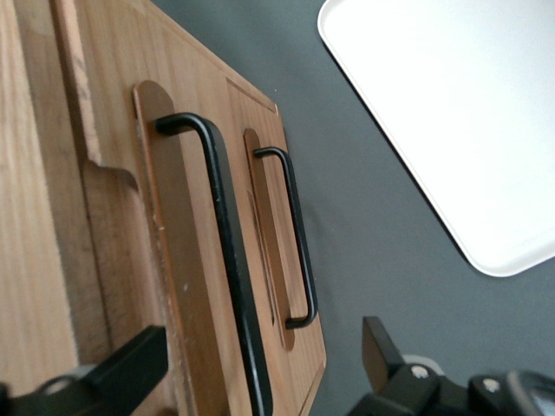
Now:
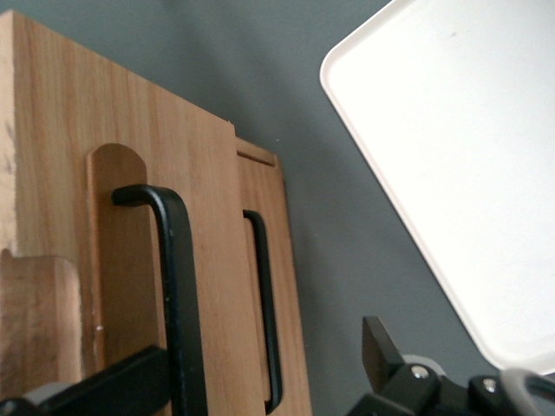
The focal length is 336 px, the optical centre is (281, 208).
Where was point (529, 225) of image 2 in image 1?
[507, 154]
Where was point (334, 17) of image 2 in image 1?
out of view
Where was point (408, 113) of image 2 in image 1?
[402, 60]
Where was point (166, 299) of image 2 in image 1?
moved
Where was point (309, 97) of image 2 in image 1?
[306, 47]
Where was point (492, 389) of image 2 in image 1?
on the gripper
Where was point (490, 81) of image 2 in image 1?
[474, 29]
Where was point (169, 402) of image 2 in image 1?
moved
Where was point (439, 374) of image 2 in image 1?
on the gripper
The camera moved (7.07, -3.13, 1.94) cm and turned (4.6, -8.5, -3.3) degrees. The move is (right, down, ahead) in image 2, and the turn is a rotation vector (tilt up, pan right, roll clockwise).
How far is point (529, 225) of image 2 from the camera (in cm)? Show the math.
In image 1: (507, 154)
Lens distortion: small
With the camera's turn undone = (507, 154) rotated by (-4.6, 8.5, 3.3) degrees = (588, 193)
Parallax in x = 588 - 529 = 59 px
Pixels from centre = 588 - 281 = 307 px
Depth = (focal length × move right - pixels from centre × move ahead) / parallax = (336 × 7.07 - 307 × 1.94) / 59 = (2375.52 - 595.58) / 59 = 1779.94 / 59 = 30.2 cm
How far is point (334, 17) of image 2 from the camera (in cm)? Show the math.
In image 1: out of view, so can't triangulate
Depth ≈ 39.5 cm
